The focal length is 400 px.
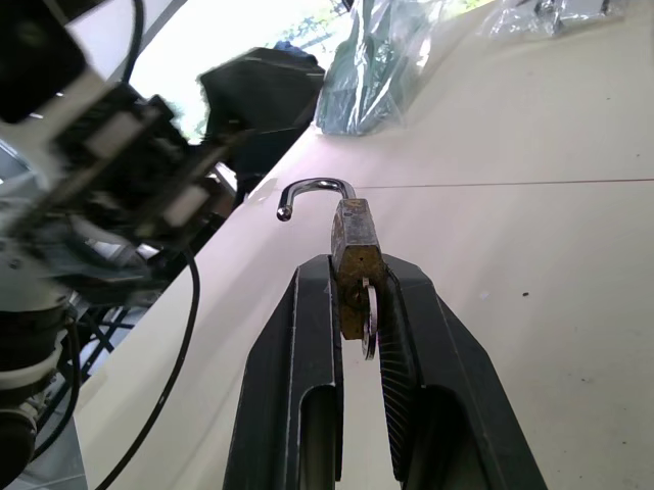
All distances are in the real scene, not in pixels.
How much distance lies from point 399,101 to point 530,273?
345 millimetres

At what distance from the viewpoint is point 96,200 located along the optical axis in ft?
0.485

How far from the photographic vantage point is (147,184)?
0.157 m

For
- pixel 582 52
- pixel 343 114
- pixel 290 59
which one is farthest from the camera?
pixel 343 114

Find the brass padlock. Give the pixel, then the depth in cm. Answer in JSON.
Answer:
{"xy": [356, 250], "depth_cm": 8.0}

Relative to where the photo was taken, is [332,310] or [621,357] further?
[621,357]

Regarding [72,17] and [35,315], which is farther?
[35,315]

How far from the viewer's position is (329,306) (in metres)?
0.071

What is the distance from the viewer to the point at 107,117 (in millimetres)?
143

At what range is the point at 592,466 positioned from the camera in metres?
0.157

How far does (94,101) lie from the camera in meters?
0.144

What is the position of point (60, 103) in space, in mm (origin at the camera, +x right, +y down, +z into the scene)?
(-94, -52, 146)

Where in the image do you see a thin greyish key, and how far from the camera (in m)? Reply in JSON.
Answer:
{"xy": [369, 325], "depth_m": 0.080}

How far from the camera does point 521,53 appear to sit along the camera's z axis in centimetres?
41.7

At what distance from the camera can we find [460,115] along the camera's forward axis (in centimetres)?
41.3

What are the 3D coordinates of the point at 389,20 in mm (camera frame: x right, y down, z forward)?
(90, -295, 527)

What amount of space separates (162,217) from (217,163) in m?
0.032

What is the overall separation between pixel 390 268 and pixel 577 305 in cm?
16.7

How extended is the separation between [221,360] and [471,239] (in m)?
0.255
